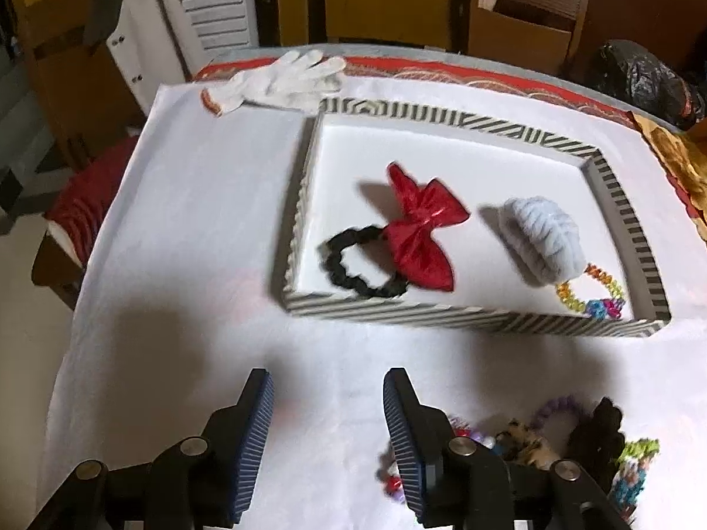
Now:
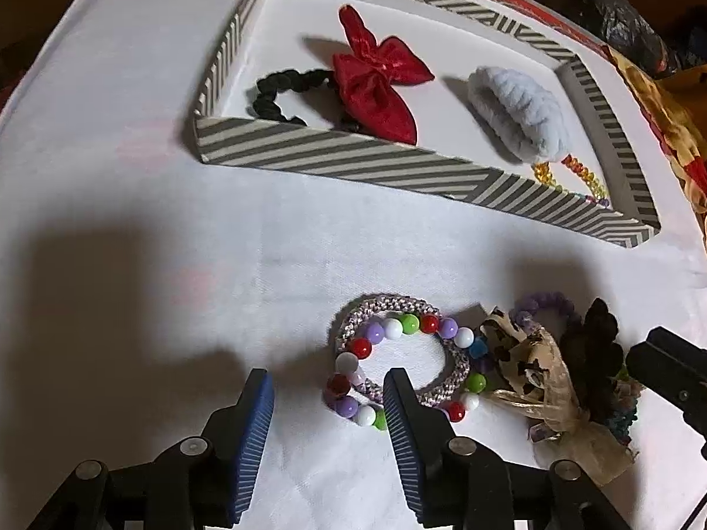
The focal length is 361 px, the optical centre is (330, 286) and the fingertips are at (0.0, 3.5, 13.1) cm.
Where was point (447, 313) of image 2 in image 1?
[478, 423]
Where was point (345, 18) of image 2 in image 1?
[393, 174]
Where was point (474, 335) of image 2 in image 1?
[495, 440]
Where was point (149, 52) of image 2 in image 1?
[225, 197]
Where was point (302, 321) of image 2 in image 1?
[369, 437]
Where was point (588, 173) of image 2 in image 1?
[606, 276]
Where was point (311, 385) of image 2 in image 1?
[375, 481]
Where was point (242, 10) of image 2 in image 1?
[306, 166]
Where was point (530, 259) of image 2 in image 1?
[551, 369]
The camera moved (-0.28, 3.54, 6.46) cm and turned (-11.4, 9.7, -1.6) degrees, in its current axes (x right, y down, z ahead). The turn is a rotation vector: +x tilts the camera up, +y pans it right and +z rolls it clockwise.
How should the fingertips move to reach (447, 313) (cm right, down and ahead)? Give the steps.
In image 1: (478, 423)
Lens distortion: too large to triangulate
Estimated depth ≈ 17.3 cm
Right of the camera ≈ 5.9 cm
Down from the camera ≈ 1.4 cm
Offset = (right, down, depth) − fingertips = (5.9, 1.4, 17.3) − (0.0, 3.5, 13.1) = (5.9, -2.1, 4.2) cm
Would closing now pinch that exact spot? no
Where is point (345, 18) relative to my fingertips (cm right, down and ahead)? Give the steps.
In image 1: (393, 174)
Lens distortion: too large to triangulate
Estimated depth ≈ 18.2 cm
Right of the camera ≈ 1.0 cm
Down from the camera ≈ -16.9 cm
Offset = (right, down, depth) − fingertips = (1.0, -16.9, 18.2) − (0.0, 3.5, 13.1) = (1.0, -20.4, 5.1) cm
Would closing now pinch that exact spot? no
